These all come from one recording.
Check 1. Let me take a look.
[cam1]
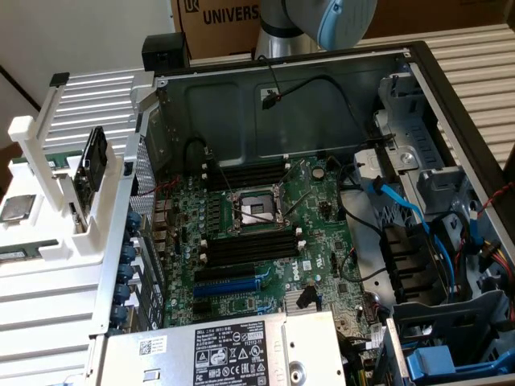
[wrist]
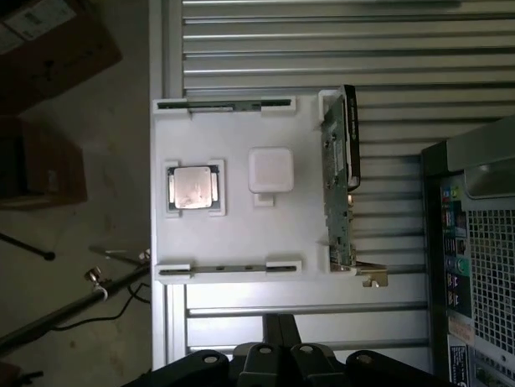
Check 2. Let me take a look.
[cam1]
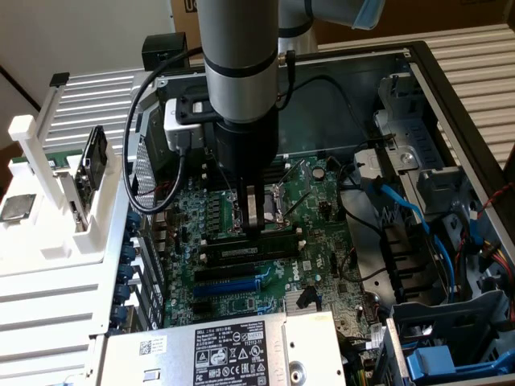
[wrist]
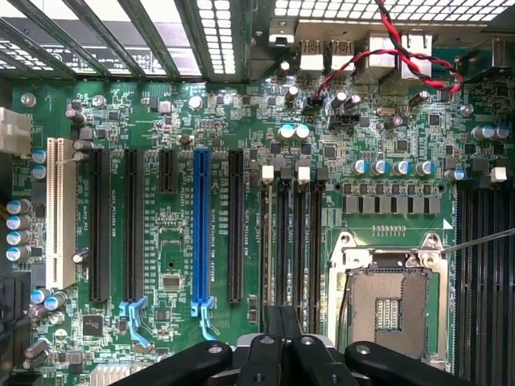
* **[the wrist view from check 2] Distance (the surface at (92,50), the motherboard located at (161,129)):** 5.7 cm
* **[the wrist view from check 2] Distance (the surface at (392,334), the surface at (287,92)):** 16.4 cm
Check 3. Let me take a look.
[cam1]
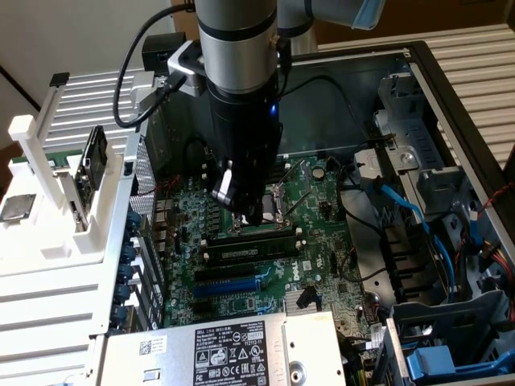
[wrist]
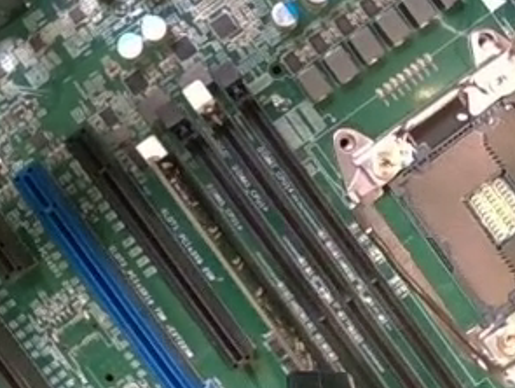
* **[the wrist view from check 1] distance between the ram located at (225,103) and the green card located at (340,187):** 14.2 cm
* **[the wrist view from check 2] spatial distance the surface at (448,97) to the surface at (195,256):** 18.7 cm
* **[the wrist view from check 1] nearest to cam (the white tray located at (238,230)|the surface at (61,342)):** the white tray located at (238,230)
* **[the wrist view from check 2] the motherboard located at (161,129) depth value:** 19.5 cm
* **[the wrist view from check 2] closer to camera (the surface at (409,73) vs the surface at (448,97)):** the surface at (409,73)
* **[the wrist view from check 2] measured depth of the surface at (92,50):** 17.9 cm
